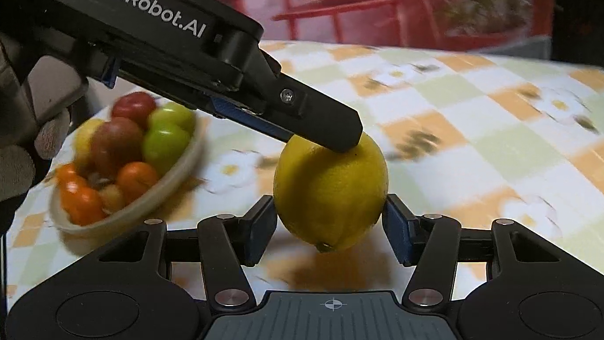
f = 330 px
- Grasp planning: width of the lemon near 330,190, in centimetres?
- 4.9cm.
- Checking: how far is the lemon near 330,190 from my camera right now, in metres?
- 0.126m.
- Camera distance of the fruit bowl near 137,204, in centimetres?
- 21.9cm.
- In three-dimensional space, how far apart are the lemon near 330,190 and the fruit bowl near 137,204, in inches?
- 7.0in.
